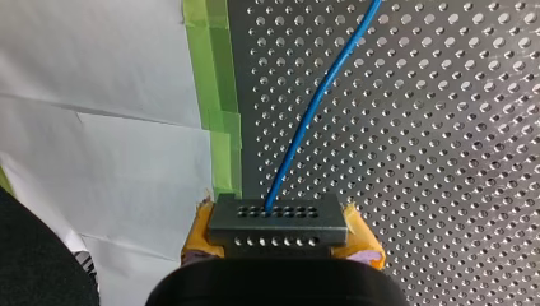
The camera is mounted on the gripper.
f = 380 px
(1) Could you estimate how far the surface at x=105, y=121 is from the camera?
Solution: The surface at x=105, y=121 sits about 51 centimeters away.
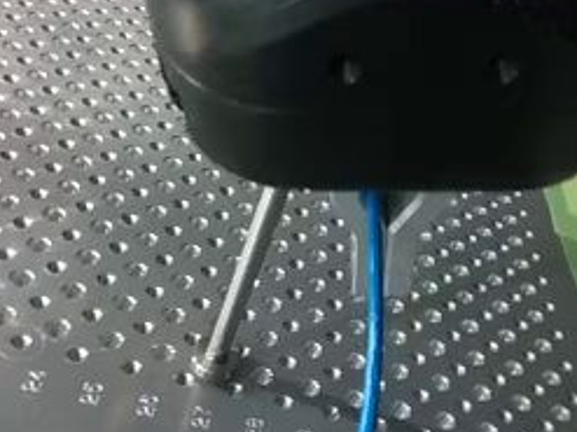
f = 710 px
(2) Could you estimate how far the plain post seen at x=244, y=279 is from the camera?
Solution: The plain post seen at x=244, y=279 sits about 25 centimeters away.
